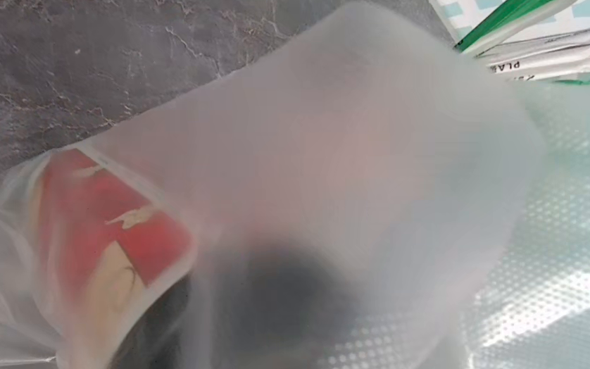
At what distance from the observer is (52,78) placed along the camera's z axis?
259 millimetres

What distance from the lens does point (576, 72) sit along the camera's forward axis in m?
0.409

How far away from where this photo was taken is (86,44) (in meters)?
0.277

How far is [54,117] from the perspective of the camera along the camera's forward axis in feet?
0.851

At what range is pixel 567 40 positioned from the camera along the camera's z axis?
1.315ft

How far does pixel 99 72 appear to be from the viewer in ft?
0.929

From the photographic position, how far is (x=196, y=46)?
34.7 cm

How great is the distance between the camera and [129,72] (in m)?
0.301
